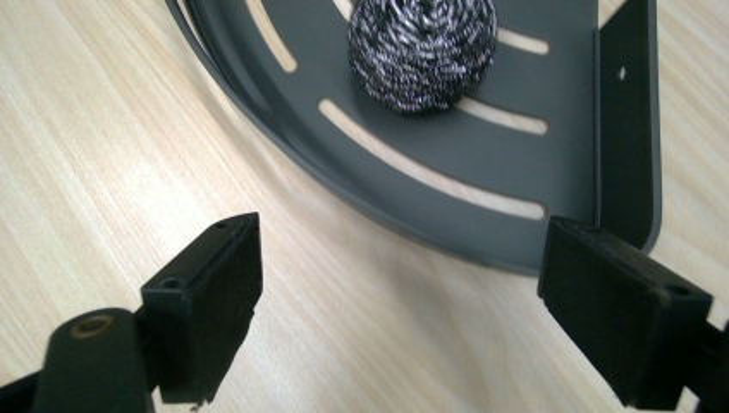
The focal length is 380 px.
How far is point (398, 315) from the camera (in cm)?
16.9
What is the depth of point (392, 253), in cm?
17.2
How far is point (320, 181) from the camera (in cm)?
16.3
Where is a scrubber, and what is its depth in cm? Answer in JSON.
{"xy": [423, 52], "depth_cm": 14.4}
